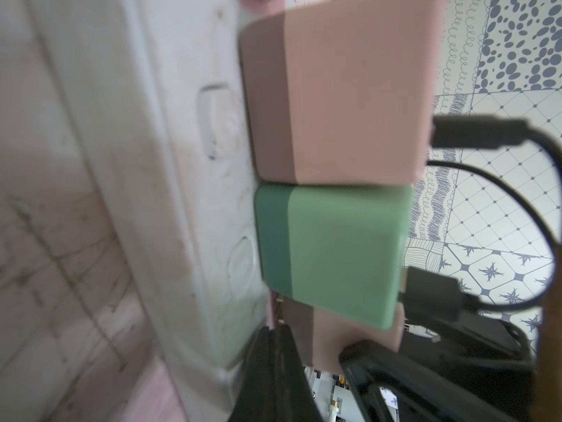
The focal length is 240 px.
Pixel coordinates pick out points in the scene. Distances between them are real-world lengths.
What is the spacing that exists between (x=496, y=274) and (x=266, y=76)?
85.5 cm

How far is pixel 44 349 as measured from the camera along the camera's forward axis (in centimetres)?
5.5

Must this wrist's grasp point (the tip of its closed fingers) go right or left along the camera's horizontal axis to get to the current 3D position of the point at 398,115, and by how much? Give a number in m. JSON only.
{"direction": "right", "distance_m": 0.029}

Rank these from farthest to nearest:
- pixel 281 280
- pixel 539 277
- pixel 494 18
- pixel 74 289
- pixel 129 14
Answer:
pixel 539 277, pixel 494 18, pixel 281 280, pixel 74 289, pixel 129 14

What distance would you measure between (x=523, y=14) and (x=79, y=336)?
0.84m

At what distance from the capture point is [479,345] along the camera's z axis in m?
0.12

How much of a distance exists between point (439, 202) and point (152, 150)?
76.8 cm

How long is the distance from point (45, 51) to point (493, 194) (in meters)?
0.81

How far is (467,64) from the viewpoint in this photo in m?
0.56

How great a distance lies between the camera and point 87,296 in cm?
6.2

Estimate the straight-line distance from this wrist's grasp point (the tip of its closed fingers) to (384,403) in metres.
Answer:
0.06

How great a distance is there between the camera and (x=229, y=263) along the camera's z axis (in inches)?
2.71

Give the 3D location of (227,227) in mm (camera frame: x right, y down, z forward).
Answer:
(-15, 4, 66)

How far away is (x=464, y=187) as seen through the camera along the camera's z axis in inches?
24.76

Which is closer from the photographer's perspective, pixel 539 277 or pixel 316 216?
pixel 316 216

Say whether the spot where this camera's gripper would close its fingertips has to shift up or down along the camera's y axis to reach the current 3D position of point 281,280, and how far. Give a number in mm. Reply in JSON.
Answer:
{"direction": "up", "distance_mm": 26}

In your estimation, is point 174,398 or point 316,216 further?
point 174,398

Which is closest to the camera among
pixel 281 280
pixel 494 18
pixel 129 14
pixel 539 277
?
pixel 129 14

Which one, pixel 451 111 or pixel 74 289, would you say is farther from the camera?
pixel 451 111

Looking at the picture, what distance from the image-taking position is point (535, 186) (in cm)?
57.4

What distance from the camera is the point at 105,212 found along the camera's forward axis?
64 mm

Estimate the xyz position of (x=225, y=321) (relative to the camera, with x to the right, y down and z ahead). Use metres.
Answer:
(-0.017, 0.031, 0.071)

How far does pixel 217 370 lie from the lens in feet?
0.24

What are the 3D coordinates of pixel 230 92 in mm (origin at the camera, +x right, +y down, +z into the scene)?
(-13, -28, 60)

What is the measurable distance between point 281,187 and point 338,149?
0.02 m

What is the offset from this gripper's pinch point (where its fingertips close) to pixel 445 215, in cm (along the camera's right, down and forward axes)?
(45.3, -3.8, 56.7)

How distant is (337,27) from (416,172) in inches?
1.41
